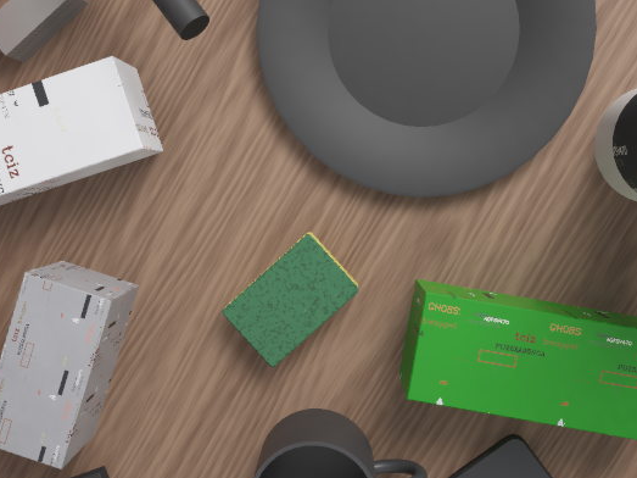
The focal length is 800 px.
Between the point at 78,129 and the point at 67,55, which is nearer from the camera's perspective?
the point at 78,129

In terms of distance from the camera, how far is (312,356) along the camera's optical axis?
61.9 centimetres

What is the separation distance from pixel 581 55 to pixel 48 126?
384 mm

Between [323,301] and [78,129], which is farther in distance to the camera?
[323,301]

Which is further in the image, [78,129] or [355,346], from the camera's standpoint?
[355,346]

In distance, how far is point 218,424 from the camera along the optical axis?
0.625 m

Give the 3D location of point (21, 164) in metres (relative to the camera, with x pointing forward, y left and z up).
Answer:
(0.546, 0.206, 0.052)

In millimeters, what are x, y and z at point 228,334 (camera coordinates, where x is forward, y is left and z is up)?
(620, 70, -74)

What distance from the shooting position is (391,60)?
0.596 metres

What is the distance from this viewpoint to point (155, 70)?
605 mm

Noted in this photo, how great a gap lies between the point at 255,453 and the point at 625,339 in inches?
11.31

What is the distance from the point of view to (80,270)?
23.83 inches

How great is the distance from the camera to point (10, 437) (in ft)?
1.807

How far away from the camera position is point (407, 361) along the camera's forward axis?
580 millimetres

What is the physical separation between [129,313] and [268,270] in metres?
0.119

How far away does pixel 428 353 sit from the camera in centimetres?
54.5

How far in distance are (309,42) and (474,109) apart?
133 millimetres
